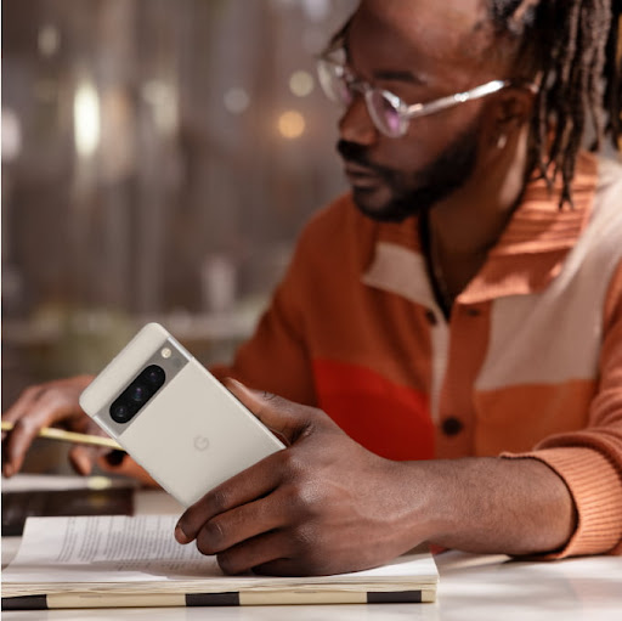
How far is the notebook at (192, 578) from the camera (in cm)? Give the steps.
Edge pixels: (2, 570), (436, 562)
Physical span ≈ 28.5 cm
Span in pixels = √((436 − 2)² + (570 − 562)²) = 434 px
Focal length ≈ 1740 px
Depth = focal length × physical span / span in pixels = 1740 × 28.5 / 434 = 114.3 cm
